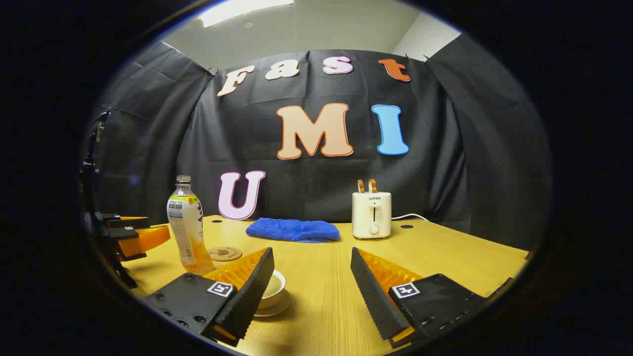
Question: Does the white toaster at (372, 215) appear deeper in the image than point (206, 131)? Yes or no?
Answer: no

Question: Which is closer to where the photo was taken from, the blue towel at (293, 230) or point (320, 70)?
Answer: Should be the blue towel at (293, 230).

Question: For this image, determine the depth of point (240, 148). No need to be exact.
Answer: Approximately 82 centimetres.

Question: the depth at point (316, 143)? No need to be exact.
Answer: About 76 centimetres.

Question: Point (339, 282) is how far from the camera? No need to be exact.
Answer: Somewhere near 23 centimetres.

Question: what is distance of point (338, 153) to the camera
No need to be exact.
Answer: Maybe 75 centimetres.

